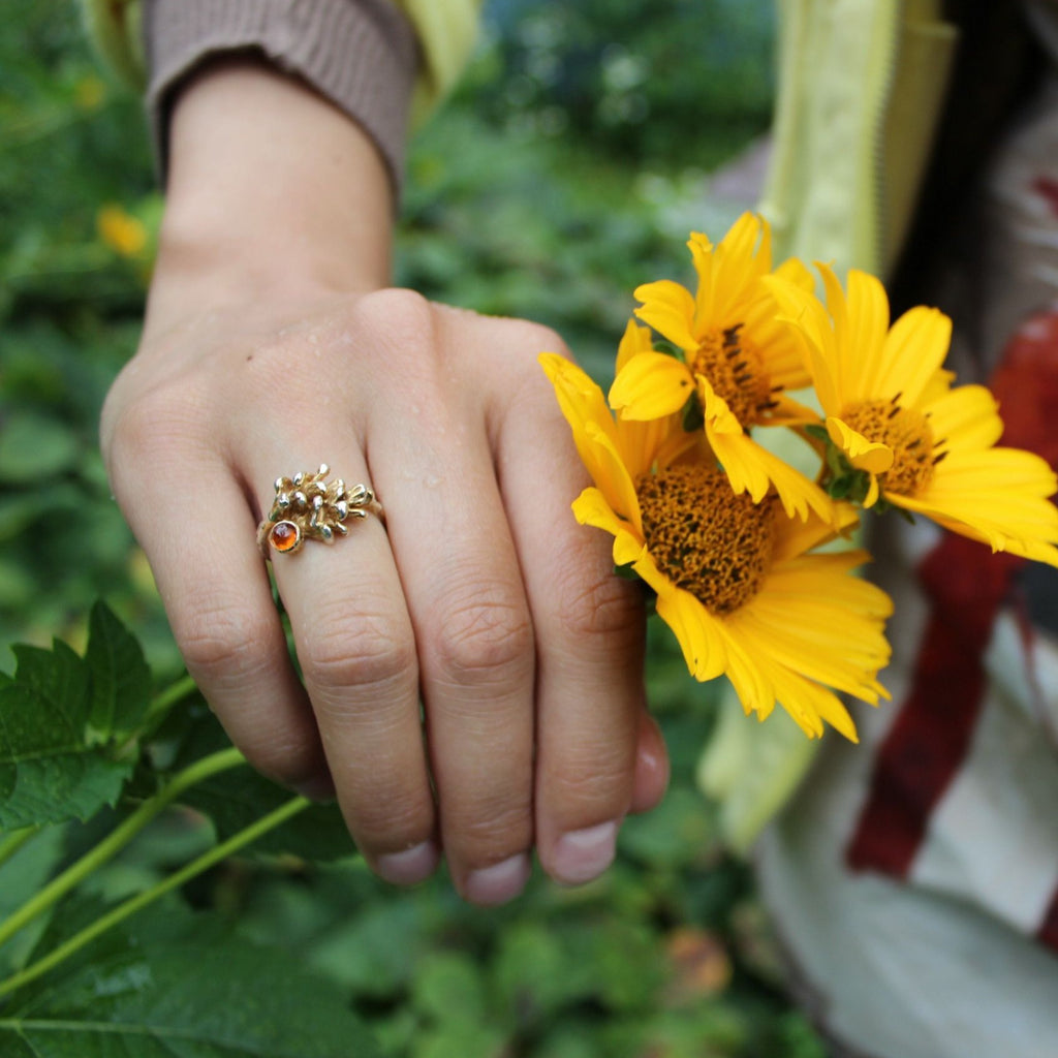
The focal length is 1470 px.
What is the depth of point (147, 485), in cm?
24.3
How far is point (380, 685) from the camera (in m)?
0.231
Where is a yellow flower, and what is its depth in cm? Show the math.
Position in the image: (728, 566)
Endpoints: (540, 356), (874, 703)
Span in pixels = √((874 − 540)² + (703 − 356)²) = 482 px
Actual span ≈ 7.9 cm
Distance from the camera = focal length × actual span ÷ span in pixels = 1470 × 7.9 ÷ 482 = 24.1 cm
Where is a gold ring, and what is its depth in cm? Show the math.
Position in the image: (313, 510)
Endpoints: (257, 529), (371, 491)
Span in pixels = √((371 − 257)² + (529 − 491)²) = 120 px
Actual span ≈ 1.9 cm
Distance from the camera = focal length × actual span ÷ span in pixels = 1470 × 1.9 ÷ 120 = 23.3 cm
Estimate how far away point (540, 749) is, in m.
0.247
